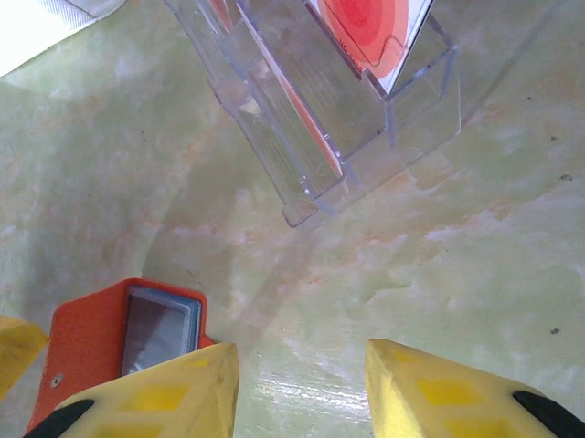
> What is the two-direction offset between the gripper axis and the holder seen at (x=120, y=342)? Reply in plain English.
The in-plane displacement from the gripper axis to the holder seen at (x=120, y=342) amounts to 13.5 cm left and 12.6 cm down.
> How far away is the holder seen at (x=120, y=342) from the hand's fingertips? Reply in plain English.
From the fingertips, the distance to the holder seen at (x=120, y=342) comes to 22.9 cm.
